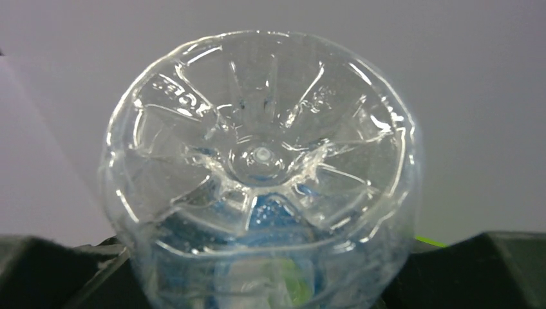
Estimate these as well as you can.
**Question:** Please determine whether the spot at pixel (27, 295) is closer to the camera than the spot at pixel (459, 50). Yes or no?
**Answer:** yes

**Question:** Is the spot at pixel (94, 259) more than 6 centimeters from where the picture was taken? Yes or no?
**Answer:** no

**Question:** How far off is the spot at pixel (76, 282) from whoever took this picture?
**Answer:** about 3.0 centimeters

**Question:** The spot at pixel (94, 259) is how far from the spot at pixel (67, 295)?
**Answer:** about 0.4 centimeters

